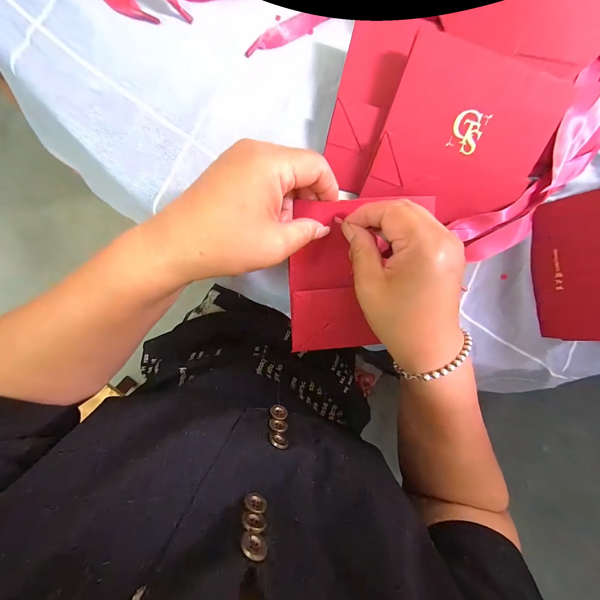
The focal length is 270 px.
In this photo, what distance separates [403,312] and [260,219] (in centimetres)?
10.6

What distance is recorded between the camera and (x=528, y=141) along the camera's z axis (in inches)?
9.06

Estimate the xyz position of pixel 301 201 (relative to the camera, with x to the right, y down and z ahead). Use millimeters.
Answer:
(1, -77, 207)

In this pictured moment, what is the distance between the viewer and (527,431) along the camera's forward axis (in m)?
0.598

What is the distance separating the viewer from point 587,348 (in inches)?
11.59

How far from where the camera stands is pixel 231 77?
24.5cm

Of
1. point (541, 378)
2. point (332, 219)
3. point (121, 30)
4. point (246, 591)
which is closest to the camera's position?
point (246, 591)

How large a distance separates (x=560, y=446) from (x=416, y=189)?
2.046 ft

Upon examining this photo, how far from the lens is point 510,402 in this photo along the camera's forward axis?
65.0 centimetres

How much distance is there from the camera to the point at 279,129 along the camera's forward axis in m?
0.252

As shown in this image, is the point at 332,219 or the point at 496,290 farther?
the point at 496,290

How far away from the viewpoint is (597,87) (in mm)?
245

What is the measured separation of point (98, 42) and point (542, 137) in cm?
39.9

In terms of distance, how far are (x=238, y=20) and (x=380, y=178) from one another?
7.77 inches

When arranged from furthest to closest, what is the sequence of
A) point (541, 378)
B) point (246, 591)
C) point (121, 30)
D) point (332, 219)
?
point (541, 378)
point (121, 30)
point (332, 219)
point (246, 591)

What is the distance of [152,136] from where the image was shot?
240mm

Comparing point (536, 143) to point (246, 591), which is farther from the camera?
point (536, 143)

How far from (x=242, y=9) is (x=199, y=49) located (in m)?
0.056

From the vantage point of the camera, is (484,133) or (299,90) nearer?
(484,133)

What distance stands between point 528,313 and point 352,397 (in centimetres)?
26.8

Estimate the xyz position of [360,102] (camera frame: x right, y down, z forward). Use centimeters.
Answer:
(5.3, -17.1, 23.0)

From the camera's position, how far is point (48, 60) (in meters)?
0.230

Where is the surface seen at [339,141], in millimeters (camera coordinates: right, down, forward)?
(36, -145, 242)
